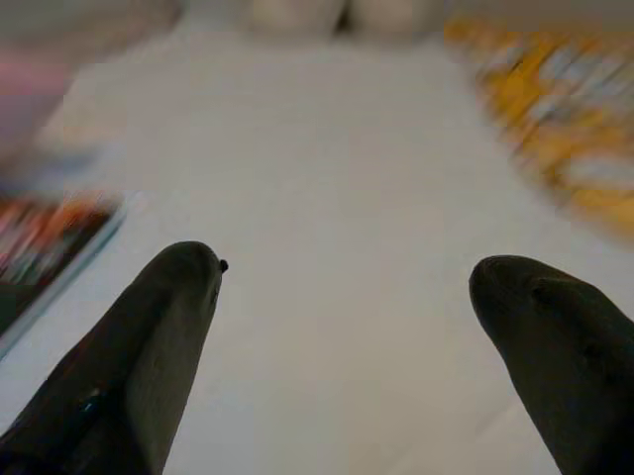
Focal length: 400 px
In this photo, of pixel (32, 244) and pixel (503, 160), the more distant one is pixel (503, 160).
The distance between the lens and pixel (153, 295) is 72 mm.
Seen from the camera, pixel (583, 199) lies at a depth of 422 mm.
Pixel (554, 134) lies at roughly 556 mm from the camera.
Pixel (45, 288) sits 296 mm from the camera.
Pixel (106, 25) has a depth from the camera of 871 mm.
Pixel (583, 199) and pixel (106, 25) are 963 mm apart.
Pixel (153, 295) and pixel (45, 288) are 284 mm apart.
